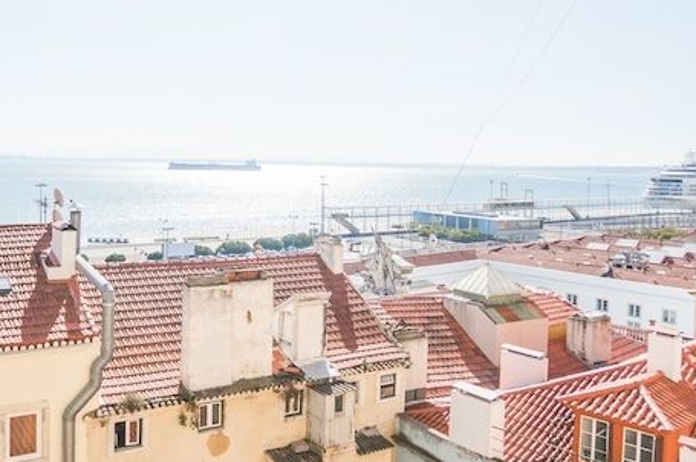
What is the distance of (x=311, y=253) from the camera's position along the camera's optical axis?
19.0 meters

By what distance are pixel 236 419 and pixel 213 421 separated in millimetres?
527

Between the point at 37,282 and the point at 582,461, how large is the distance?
1040 cm

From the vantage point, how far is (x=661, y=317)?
41.5 m

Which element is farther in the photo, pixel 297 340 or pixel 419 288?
pixel 419 288

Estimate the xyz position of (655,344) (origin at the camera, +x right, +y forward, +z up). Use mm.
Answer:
(5593, 14327, -2098)

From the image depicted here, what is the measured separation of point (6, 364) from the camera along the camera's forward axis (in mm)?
11658

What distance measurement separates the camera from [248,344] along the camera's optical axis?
1452 centimetres

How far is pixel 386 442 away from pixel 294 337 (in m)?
3.01

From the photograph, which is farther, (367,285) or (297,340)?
(367,285)

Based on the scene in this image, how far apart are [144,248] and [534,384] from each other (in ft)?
178

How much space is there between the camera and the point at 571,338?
20640mm

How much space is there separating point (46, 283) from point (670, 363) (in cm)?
1190

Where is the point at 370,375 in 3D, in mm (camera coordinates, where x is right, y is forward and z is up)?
(391, 15854, -3151)

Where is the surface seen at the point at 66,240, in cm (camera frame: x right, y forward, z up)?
(-562, 1335, -22)

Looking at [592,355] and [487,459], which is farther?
[592,355]

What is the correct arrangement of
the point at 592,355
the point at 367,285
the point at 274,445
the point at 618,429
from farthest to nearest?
the point at 367,285 → the point at 592,355 → the point at 274,445 → the point at 618,429

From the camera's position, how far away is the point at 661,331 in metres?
14.5

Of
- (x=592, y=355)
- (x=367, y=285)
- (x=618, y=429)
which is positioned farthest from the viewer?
(x=367, y=285)

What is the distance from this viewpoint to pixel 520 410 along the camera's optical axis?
15109 millimetres

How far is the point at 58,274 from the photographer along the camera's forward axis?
13.3m

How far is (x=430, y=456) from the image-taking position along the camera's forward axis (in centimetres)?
1528

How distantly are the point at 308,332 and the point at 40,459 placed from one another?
5974mm
